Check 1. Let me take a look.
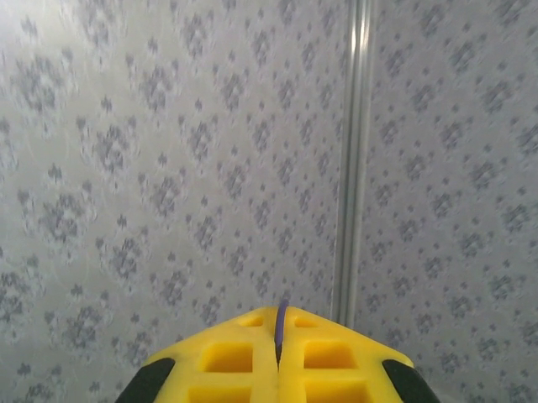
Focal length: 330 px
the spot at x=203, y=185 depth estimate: 46 centimetres.
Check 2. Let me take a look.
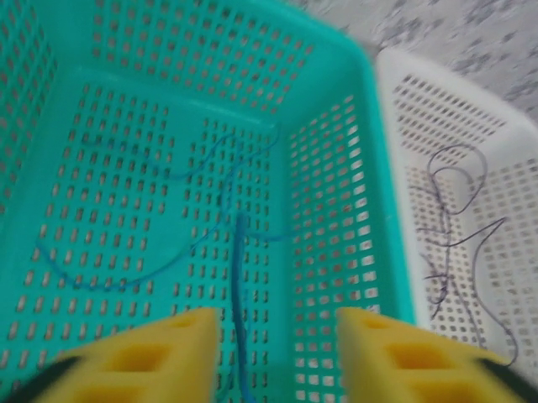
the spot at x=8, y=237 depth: 20 centimetres.
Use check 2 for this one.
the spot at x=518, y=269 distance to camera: 37 centimetres.
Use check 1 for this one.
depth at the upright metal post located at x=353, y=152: 70 centimetres.
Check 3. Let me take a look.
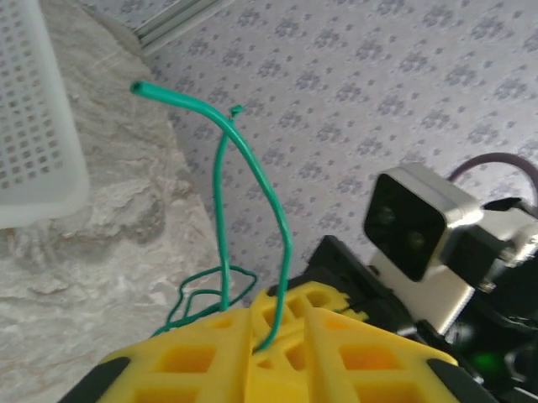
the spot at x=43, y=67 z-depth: 31 centimetres.
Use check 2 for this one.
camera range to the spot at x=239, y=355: 24 centimetres.
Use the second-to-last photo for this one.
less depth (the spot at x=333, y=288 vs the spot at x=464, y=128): The spot at x=333, y=288.
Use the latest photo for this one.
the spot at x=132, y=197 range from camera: 51 centimetres.
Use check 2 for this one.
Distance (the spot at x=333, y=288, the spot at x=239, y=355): 9 centimetres.
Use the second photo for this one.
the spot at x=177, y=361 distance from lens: 6 centimetres.
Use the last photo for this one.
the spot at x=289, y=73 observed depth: 68 centimetres.
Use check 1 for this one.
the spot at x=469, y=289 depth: 61 centimetres.
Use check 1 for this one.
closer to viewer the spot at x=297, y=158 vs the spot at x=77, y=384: The spot at x=77, y=384.
